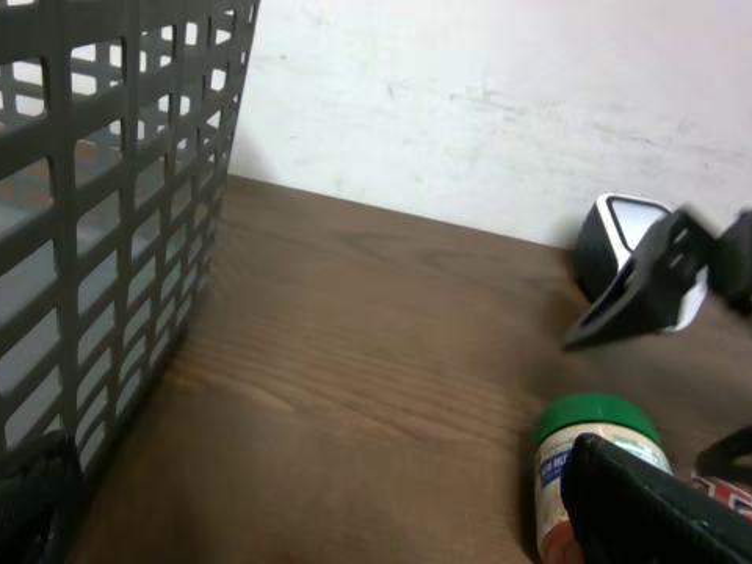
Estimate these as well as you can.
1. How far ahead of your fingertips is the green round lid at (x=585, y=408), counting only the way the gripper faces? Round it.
Close to 15 cm.
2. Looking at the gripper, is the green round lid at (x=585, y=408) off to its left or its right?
The green round lid at (x=585, y=408)? right.
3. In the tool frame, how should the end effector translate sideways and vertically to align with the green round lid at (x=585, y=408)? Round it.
It's 15 cm to the right and 11 cm down in the gripper's frame.
